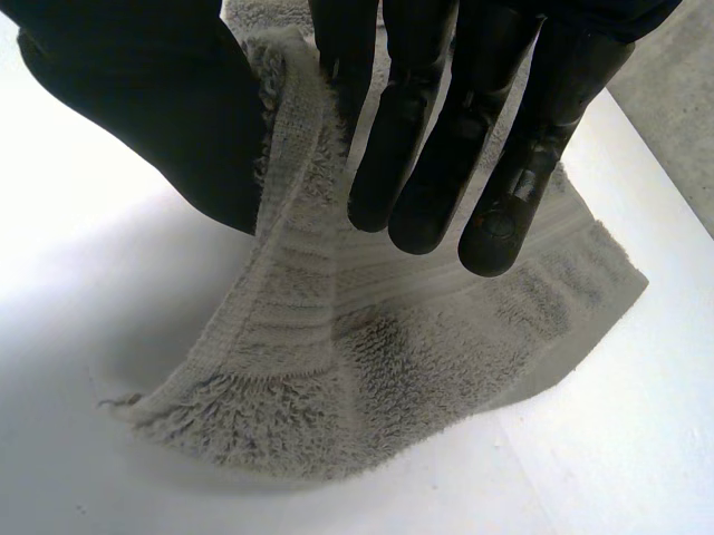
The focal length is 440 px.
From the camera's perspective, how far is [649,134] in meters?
0.61

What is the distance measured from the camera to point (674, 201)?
0.56 meters

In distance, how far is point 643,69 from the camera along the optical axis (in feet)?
1.97

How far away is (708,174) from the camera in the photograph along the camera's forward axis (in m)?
0.57

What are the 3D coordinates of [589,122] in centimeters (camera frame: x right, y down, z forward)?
(28.9, -17.4, 53.3)

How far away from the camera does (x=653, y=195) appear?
53.9 cm

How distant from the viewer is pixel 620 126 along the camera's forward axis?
0.59m

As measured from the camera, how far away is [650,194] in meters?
0.53

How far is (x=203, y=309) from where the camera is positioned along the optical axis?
0.576ft

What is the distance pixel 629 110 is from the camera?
2.031ft
